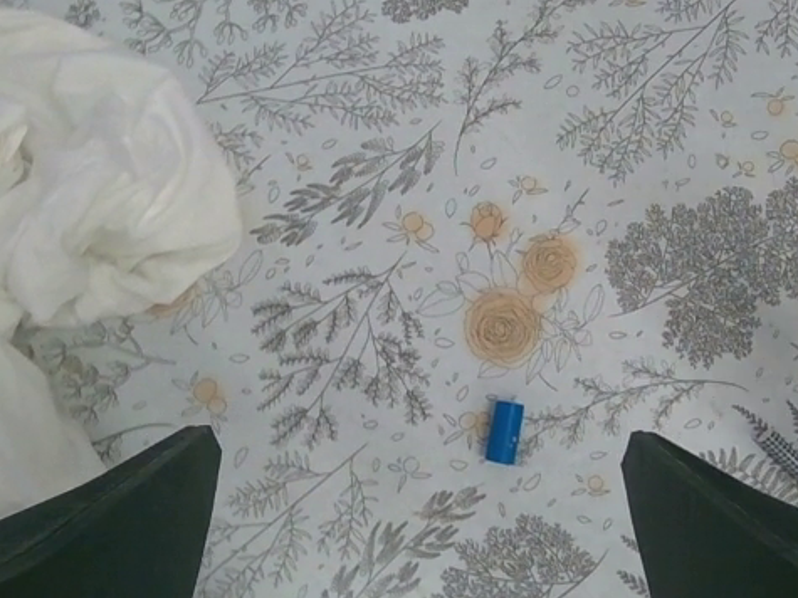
How far does the arm still need to advance before the fingertips are even with the houndstooth-patterned pen at (788, 459)? A rough figure will do.
Estimated 11 cm.

Left or right of the gripper: the houndstooth-patterned pen at (788, 459)?
Right, no doubt.

